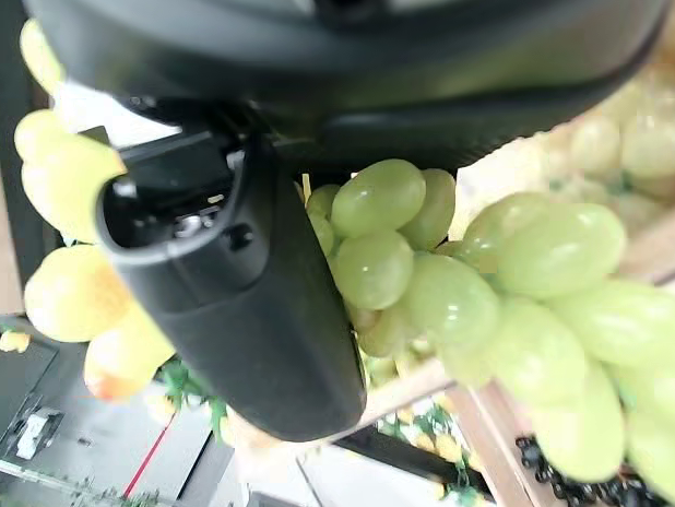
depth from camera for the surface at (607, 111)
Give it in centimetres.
13.0 centimetres
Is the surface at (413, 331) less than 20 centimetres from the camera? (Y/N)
Y
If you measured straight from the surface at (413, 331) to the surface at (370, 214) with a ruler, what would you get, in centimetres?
3.3 centimetres
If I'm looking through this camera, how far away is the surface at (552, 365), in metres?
0.071 metres
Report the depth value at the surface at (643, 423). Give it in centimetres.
7.2 centimetres
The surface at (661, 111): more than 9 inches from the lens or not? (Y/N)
N
